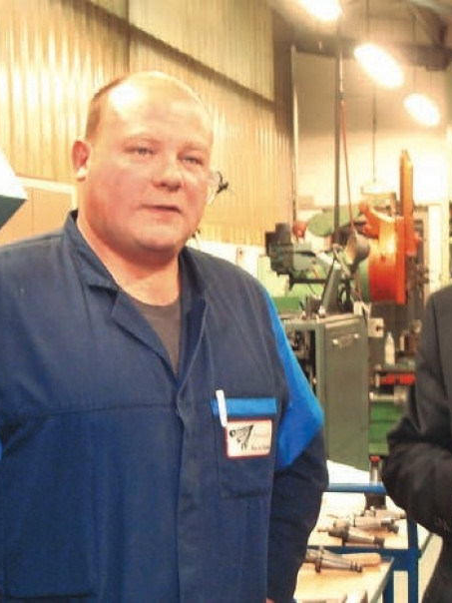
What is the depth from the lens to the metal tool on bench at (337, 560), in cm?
282.6
